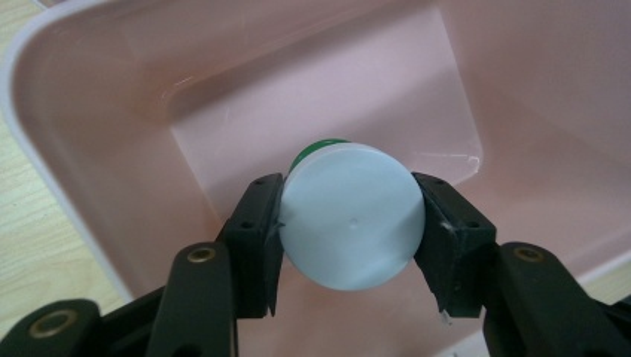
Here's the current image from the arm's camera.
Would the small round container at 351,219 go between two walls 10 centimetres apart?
Yes

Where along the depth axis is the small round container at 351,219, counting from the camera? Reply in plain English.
Measured from the camera, the small round container at 351,219 is 0.090 metres away.

